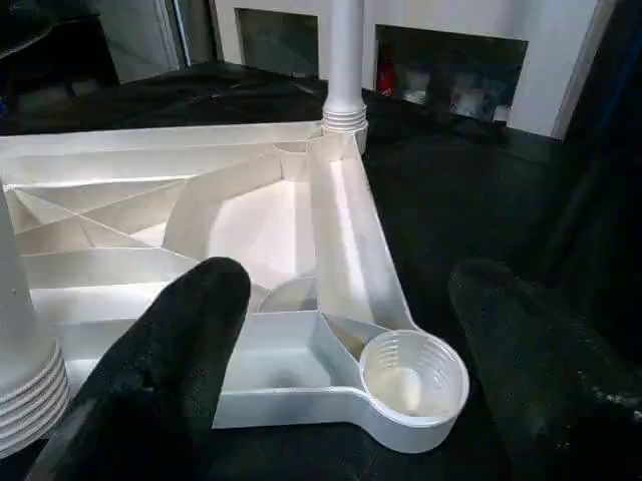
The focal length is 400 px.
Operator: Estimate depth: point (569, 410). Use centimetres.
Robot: roughly 6.3 centimetres
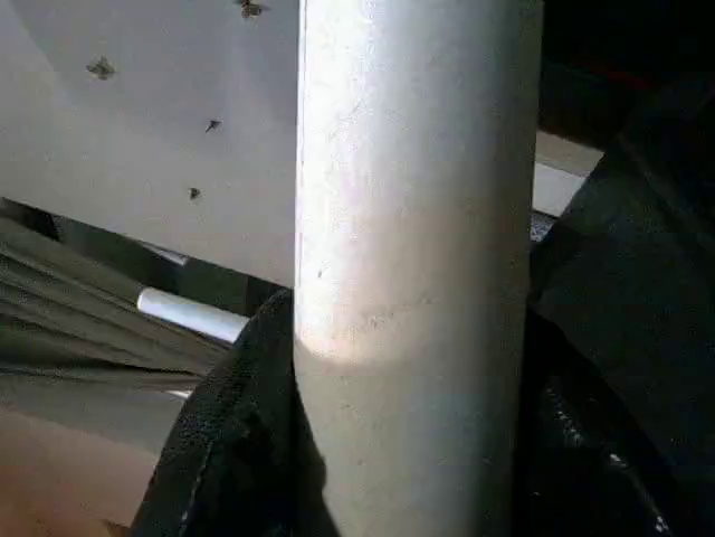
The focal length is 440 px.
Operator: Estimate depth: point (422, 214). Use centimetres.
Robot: roughly 6.1 centimetres
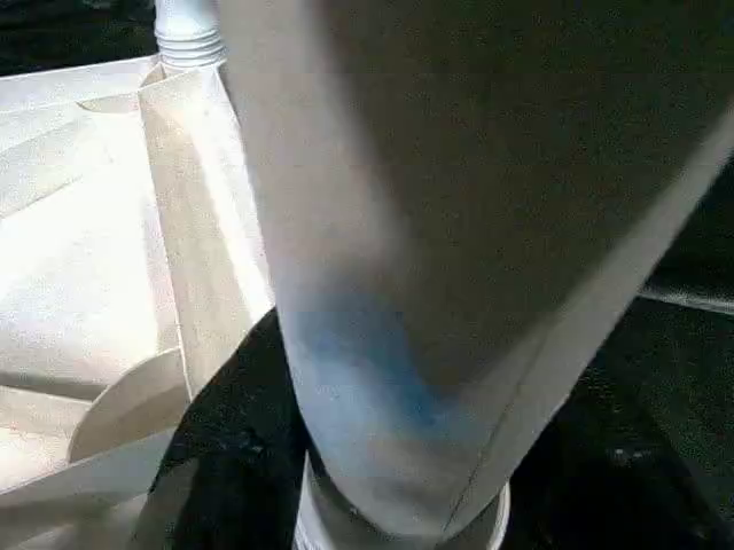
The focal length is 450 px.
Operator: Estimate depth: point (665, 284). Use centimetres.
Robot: roughly 19.6 centimetres
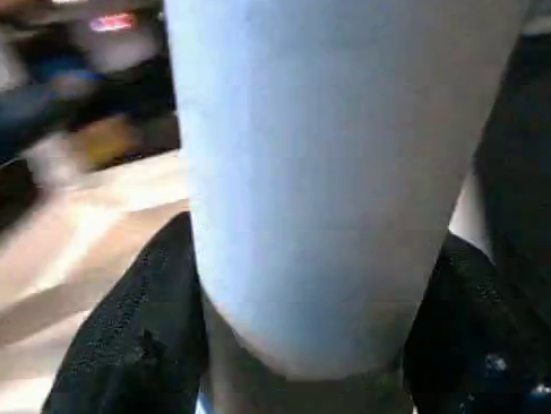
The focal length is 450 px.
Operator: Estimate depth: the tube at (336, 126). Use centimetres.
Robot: roughly 5.0 centimetres
